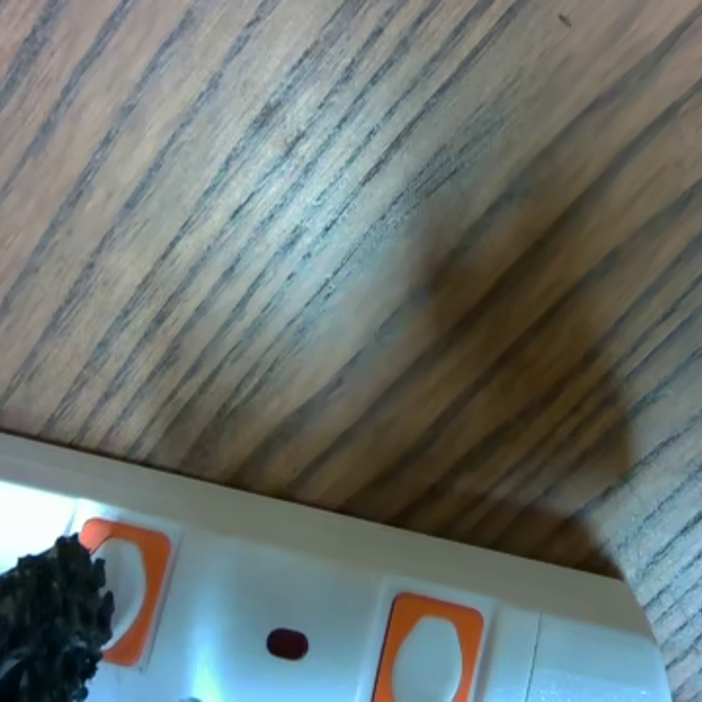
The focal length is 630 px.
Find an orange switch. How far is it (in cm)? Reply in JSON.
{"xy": [429, 662], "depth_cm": 10.2}
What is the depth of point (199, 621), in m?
0.103
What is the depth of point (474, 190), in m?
0.110
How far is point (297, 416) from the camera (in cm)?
11.9
